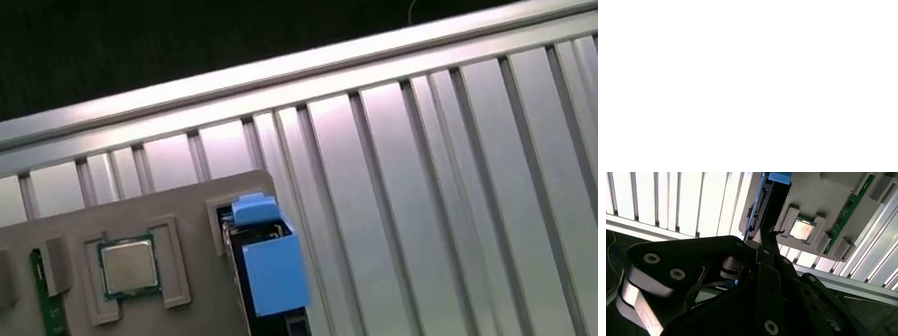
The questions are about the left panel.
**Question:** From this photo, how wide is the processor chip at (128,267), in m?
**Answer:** 0.034 m

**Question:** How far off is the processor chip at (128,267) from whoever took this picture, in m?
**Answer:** 0.296 m

